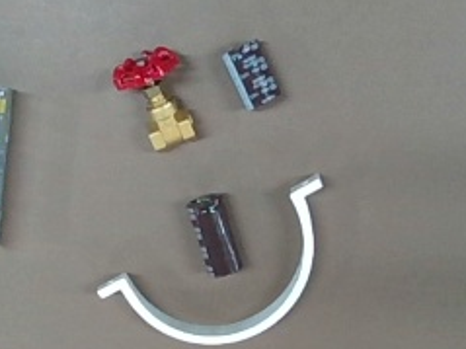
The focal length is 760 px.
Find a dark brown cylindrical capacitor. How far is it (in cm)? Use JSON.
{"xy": [209, 215], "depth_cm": 59.1}
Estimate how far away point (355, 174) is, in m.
0.601
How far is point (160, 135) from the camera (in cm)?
58.0
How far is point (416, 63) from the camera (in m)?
0.581
